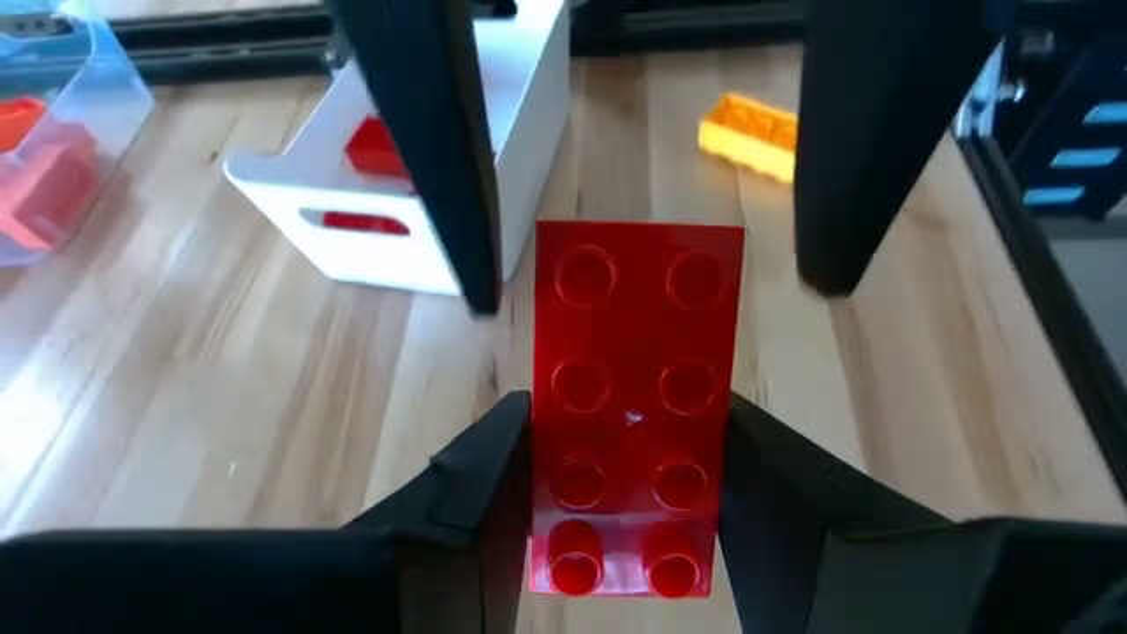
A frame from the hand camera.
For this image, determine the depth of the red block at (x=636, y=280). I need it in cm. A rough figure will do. 9 centimeters
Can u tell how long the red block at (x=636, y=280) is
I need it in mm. 62 millimeters
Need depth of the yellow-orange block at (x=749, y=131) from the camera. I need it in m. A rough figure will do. 0.35 meters
